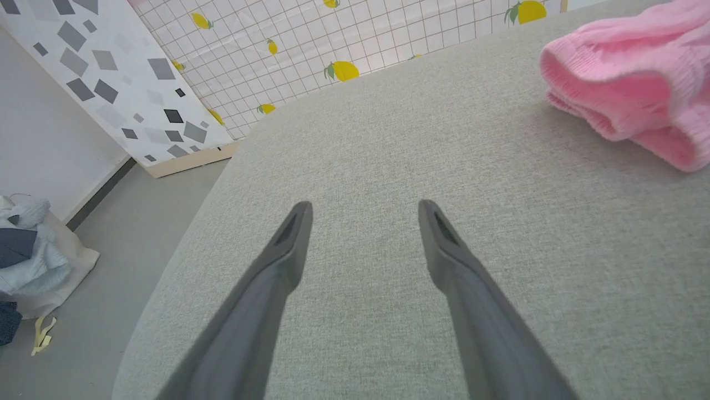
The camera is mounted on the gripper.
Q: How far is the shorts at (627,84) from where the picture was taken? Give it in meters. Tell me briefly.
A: Close to 0.153 metres.
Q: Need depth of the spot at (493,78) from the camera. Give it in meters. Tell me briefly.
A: Depth: 0.282 metres.
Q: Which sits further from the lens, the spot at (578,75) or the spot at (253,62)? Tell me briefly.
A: Looks like the spot at (253,62).
